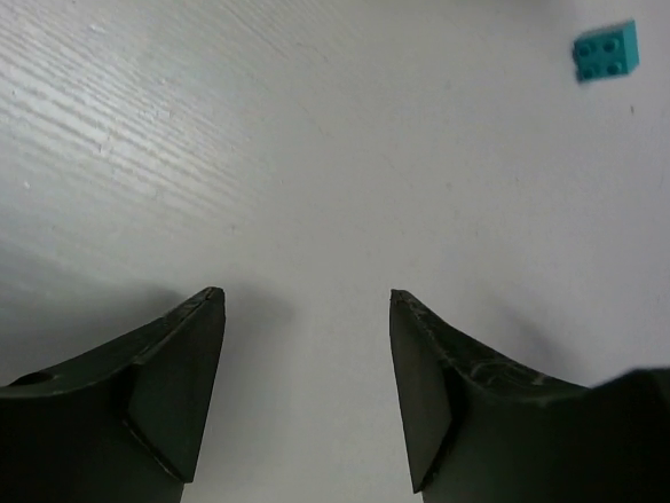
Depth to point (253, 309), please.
188 mm
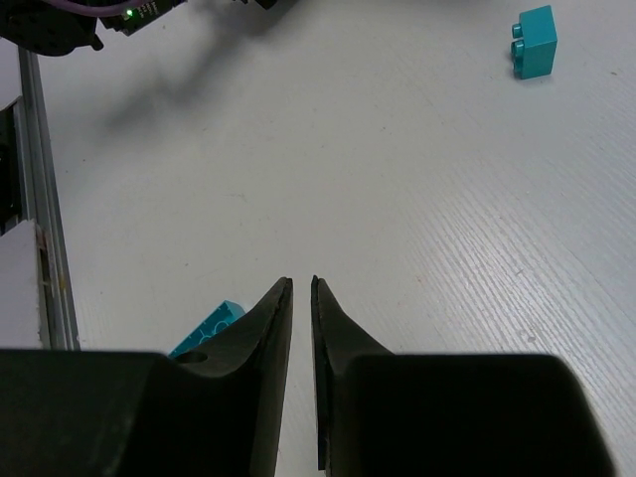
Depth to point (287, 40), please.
393 mm
